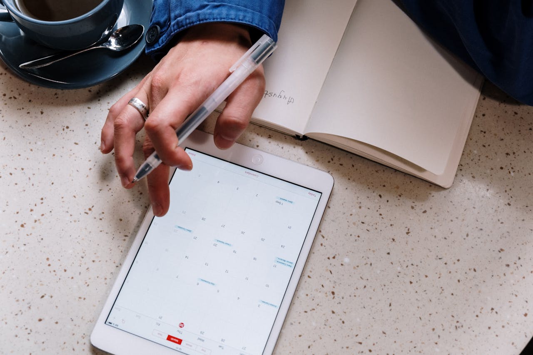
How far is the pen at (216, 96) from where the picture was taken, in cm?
46.9 centimetres.
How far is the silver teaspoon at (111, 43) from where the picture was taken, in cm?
52.3 centimetres.
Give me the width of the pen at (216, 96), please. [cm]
1.0 centimetres.
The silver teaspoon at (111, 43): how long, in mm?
112 millimetres.
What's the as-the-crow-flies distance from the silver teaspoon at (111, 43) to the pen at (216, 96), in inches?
4.8 inches.
